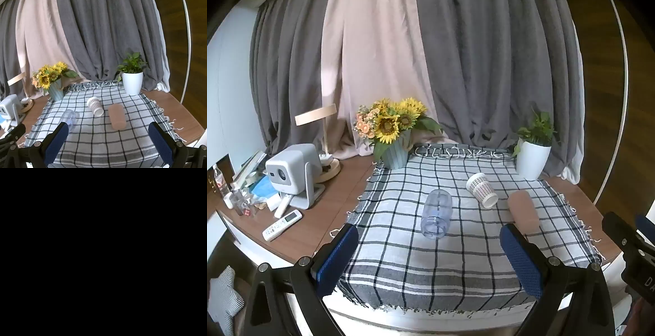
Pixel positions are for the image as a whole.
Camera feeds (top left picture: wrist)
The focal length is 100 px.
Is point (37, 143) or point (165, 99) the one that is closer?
point (37, 143)

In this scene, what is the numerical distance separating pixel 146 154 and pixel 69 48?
0.84 metres

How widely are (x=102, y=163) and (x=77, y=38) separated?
0.72m

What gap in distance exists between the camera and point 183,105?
0.45 meters

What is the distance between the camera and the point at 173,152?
48 millimetres

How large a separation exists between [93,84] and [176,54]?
64.9 cm

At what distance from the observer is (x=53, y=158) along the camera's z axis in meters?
0.07

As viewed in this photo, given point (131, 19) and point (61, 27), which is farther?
point (61, 27)

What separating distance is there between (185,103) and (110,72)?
0.56 m

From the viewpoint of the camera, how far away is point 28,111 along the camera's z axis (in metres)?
0.61

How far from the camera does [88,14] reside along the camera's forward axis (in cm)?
57.7

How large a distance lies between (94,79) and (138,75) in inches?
14.49

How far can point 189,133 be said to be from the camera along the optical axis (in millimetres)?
277

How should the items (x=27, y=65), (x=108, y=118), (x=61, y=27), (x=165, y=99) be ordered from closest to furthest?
(x=108, y=118)
(x=165, y=99)
(x=61, y=27)
(x=27, y=65)

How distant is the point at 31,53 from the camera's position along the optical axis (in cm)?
64.4

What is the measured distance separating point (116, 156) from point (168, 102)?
447 millimetres

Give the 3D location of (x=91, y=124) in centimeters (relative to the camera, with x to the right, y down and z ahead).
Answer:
(-6.0, 19.2, 44.4)

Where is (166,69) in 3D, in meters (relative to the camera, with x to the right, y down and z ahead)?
(0.440, -0.116, 0.604)

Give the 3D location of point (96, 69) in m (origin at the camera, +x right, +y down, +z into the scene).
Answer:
(-0.052, -0.118, 0.778)

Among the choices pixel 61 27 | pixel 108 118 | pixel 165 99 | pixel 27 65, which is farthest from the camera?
pixel 27 65

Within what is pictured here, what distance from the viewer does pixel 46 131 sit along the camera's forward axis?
1.362 feet

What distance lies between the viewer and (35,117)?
0.53m

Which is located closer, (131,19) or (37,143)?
(37,143)
